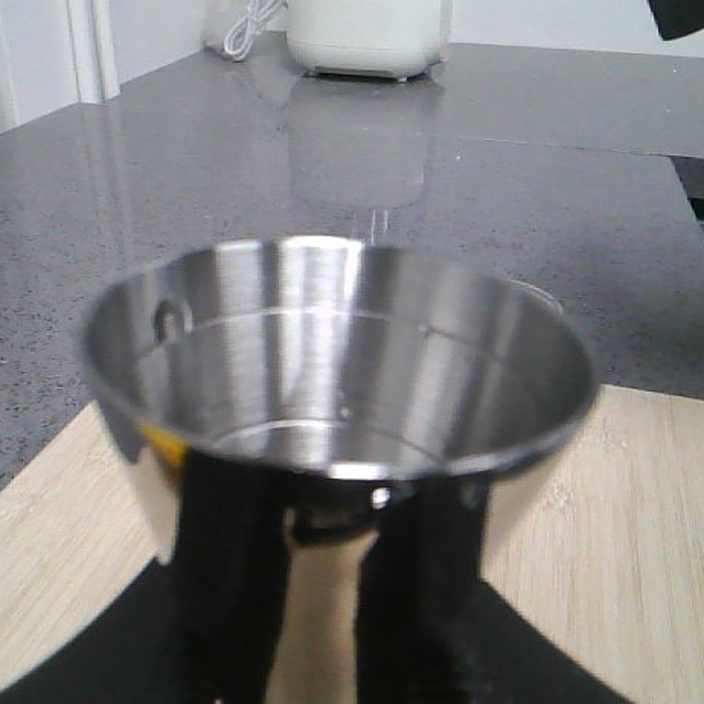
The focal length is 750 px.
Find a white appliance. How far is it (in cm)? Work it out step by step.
Pixel: (393, 38)
Edges: (287, 40), (447, 40)
Apparent size = 447 - 287 = 160 px
Actual size ≈ 20.7 cm
Depth = focal length · actual size / apparent size = 750 · 20.7 / 160 = 97.0 cm
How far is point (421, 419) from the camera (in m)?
0.12
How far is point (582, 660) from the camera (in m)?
0.22
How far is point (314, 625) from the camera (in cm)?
6.9
